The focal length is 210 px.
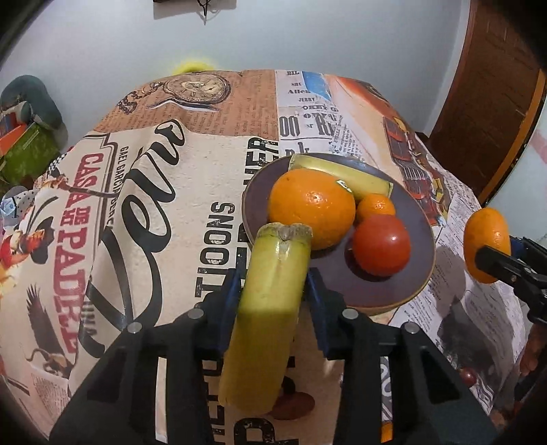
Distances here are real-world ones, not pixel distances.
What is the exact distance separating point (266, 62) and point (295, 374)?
1263 millimetres

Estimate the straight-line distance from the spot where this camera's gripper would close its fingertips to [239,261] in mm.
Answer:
38

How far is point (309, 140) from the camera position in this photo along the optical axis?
27.9 cm

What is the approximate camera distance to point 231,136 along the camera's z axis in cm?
26.8

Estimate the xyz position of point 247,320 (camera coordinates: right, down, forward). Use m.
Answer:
(-0.013, 0.048, 0.093)

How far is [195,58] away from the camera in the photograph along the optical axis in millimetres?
786

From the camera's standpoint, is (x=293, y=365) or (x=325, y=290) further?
(x=293, y=365)

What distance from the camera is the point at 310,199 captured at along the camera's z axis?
0.448 feet

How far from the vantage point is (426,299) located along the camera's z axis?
5.71 inches

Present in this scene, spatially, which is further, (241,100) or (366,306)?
(241,100)

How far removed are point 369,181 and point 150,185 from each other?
0.217 m

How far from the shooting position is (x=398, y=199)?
0.212 meters

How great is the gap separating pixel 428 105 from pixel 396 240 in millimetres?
2175

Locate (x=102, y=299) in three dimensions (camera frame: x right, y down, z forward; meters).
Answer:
(-0.127, 0.058, 0.108)

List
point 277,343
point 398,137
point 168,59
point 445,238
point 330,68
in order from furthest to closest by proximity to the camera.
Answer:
1. point 330,68
2. point 168,59
3. point 398,137
4. point 445,238
5. point 277,343

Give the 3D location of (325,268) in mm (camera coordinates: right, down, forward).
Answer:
(39, 36, 155)

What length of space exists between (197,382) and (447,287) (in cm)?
22.9

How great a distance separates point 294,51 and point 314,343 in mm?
1283

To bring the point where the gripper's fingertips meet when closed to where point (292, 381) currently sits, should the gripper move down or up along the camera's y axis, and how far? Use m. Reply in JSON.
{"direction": "down", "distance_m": 0.070}

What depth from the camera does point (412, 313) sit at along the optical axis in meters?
0.136

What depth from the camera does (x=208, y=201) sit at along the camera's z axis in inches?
7.73

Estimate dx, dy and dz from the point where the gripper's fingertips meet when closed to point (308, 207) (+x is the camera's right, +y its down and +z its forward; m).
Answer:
(0.023, -0.043, 0.005)

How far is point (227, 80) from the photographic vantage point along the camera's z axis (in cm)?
35.4

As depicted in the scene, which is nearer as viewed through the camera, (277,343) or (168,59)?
(277,343)

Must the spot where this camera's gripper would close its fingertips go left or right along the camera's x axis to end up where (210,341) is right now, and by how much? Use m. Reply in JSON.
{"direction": "left", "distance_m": 0.023}

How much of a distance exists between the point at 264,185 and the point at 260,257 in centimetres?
10.5

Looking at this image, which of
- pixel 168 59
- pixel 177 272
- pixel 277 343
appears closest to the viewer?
pixel 277 343
